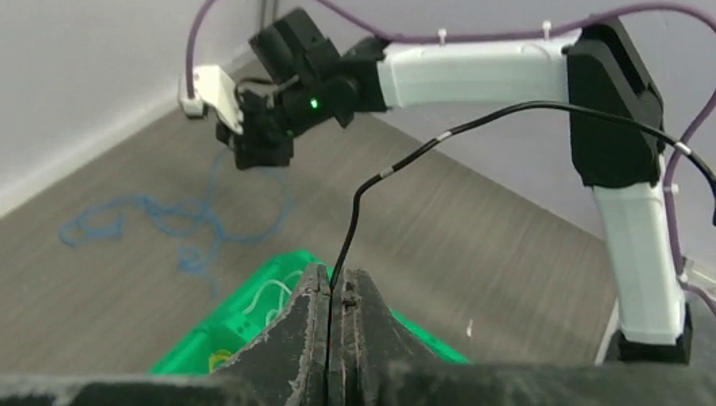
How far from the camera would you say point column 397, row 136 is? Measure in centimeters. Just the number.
97.7
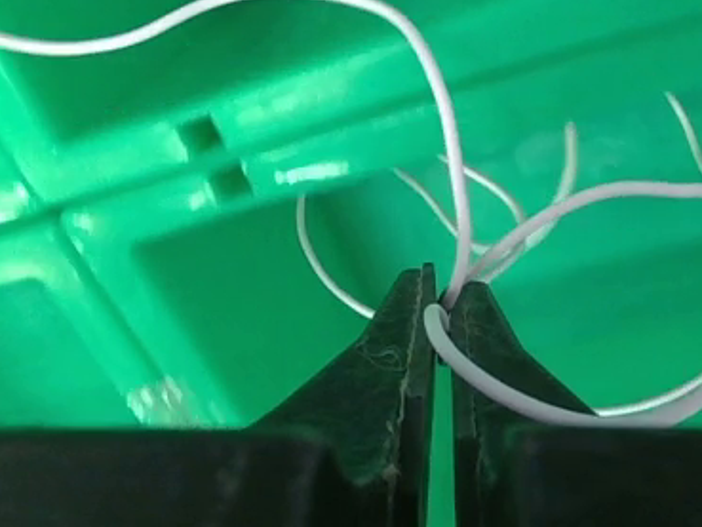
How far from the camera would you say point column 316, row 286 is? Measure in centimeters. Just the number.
21.7
